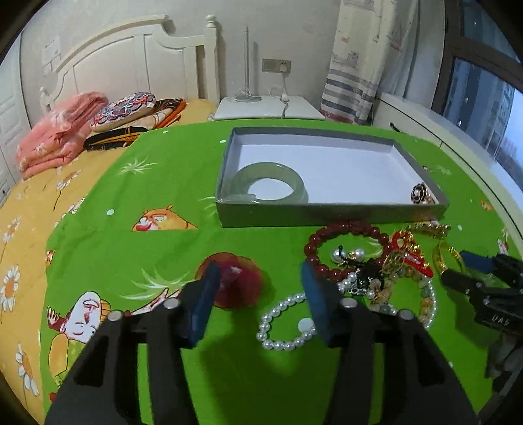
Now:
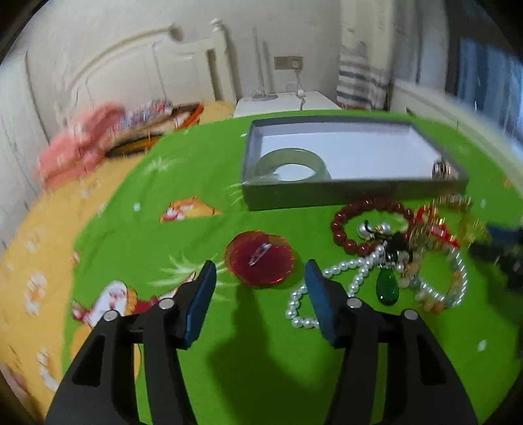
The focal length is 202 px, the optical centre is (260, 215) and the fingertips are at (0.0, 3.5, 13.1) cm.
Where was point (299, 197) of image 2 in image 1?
[274, 218]
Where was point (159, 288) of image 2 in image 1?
[132, 302]
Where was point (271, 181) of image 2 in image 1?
[247, 200]
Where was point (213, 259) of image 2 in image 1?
[186, 276]
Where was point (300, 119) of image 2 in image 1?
[282, 130]
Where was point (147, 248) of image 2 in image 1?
[120, 259]
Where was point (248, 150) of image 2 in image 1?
[226, 161]
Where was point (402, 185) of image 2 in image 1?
[380, 209]
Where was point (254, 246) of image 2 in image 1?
[225, 268]
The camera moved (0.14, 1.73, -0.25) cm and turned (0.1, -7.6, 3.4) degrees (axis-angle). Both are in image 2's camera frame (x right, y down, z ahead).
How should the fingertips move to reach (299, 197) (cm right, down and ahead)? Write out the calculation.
Match in image 1: (274, 218)
Lens distortion: small
Without the rotation = (274, 218) rotated by (-0.1, 7.6, -3.4) degrees = (301, 217)
Disparity in y = 217 - 197 = 20 px
Pixels from centre = 217 - 215 = 2 px
Depth = (focal length * move down - pixels from centre * move ahead) / disparity = (202 * 1.73 - 2 * (-0.25)) / 20 = (349.46 - (-0.5)) / 20 = 349.96 / 20 = 17.5 cm
Right of the camera = (x - centre x) * depth / focal length = (299 - 260) * 17.5 / 202 = 3.4 cm
Down from the camera = (y - centre y) * depth / focal length = (197 - 215) * 17.5 / 202 = -1.6 cm
From the fingertips = (right, down, depth) - fingertips = (3.4, -1.6, 17.5) - (0.0, 3.5, 13.1) = (3.4, -5.1, 4.4) cm
If I closed now, would that point be between the fingertips? no
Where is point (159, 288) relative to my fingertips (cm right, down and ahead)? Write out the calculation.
Match in image 1: (132, 302)
Lens distortion: too large to triangulate
Depth by eye ~ 14.6 cm
Right of the camera ~ -8.5 cm
Down from the camera ~ 6.1 cm
From the fingertips = (right, down, depth) - fingertips = (-8.5, 6.1, 14.6) - (0.0, 3.5, 13.1) = (-8.5, 2.6, 1.5) cm
If I closed now, would that point be between the fingertips? no
